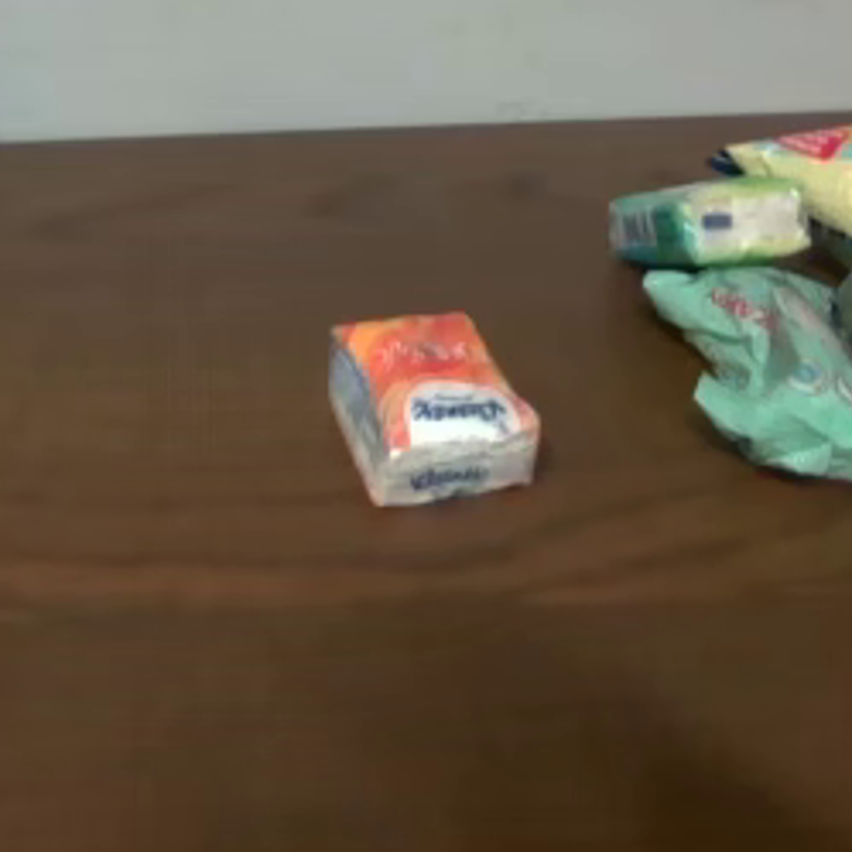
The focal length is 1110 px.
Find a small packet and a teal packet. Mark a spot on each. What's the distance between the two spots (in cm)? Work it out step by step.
Small packet: at (439, 422), depth ≈ 35.2 cm
Teal packet: at (781, 398), depth ≈ 36.5 cm
Difference across the image ≈ 11.5 cm
Depth difference = 36.5 - 35.2 = 1.3 cm
Distance = √(difference across the image² + depth difference²) = √(11.5² + 1.3²) = 11.6 cm
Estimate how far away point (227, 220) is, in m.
0.534
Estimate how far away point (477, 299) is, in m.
0.466
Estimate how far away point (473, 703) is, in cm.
29.2
